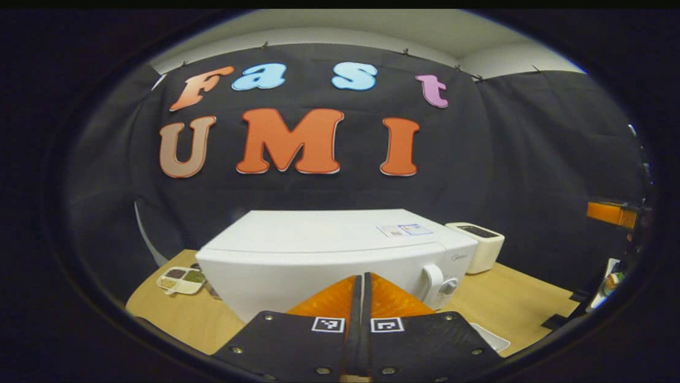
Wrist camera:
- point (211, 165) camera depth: 64.6 centimetres
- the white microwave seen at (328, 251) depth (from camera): 25.2 centimetres
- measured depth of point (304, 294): 22.6 centimetres
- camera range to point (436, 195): 84.9 centimetres
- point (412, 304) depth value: 9.5 centimetres
